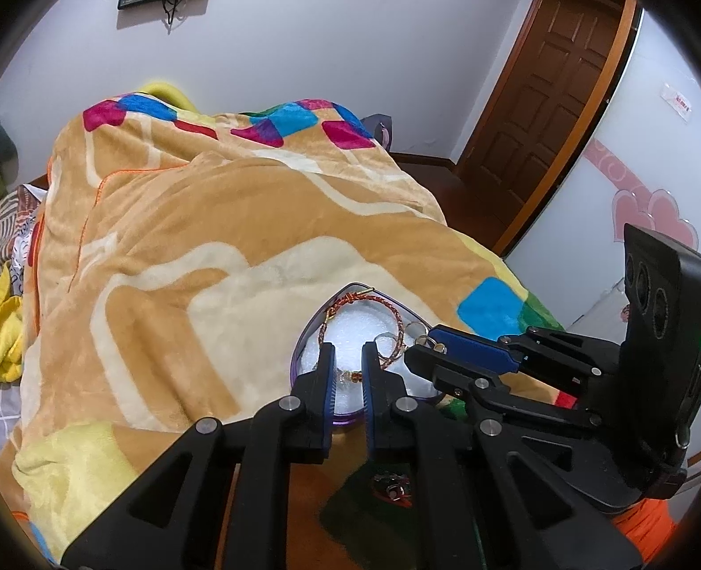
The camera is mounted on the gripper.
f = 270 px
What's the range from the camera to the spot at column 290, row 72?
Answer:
Depth: 1.002 m.
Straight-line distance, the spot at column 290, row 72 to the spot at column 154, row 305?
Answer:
My estimate is 1.351 m.
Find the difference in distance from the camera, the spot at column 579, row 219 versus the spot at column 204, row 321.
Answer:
0.612 m, approximately.
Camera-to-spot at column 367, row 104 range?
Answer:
About 1.338 m from the camera.
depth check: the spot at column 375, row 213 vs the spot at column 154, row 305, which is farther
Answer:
The spot at column 375, row 213, by depth.
